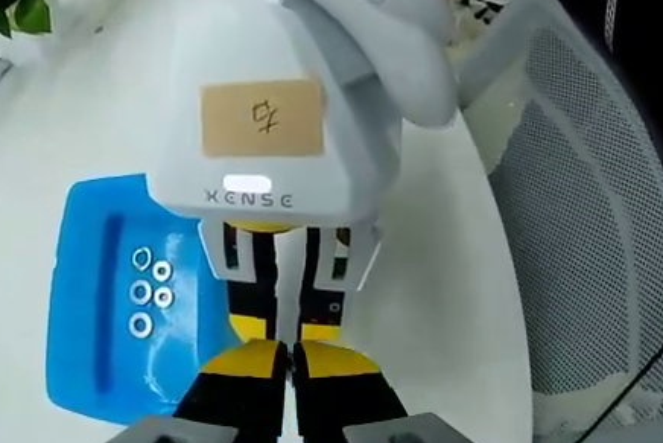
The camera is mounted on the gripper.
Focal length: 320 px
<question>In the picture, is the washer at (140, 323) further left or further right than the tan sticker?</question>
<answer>left</answer>
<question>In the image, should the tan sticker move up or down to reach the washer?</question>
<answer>down</answer>
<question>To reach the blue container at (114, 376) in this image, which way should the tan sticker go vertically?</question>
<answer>down</answer>
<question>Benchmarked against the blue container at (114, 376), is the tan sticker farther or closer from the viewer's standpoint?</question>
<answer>closer</answer>
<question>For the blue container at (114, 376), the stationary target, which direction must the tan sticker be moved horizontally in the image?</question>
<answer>left</answer>
